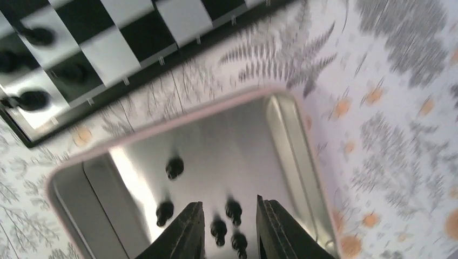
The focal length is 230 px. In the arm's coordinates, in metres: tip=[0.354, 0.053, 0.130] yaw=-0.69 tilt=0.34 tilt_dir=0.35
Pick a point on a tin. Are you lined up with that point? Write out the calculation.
Tin: pixel (205, 135)
Where the gripper would land: (213, 150)
Gap right in the image ~ -0.008 m
Gap up in the image ~ 0.014 m
Image right, in the arm's axes = (cos(yaw), sin(yaw)) = (cos(-0.69), sin(-0.69)) = (0.771, -0.637)
Image up, in the arm's axes = (-sin(yaw), cos(yaw)) = (0.637, 0.771)
Move = gap right * image right + gap up * image up = -0.008 * (0.771, -0.637) + 0.014 * (0.637, 0.771) = (0.003, 0.016) m
Goal = tip + move = (0.354, 0.053) + (0.003, 0.016) = (0.357, 0.069) m
Length of the move = sqrt(0.003**2 + 0.016**2) = 0.016 m
Lined up (within 0.02 m)? 0.016 < 0.02, so yes
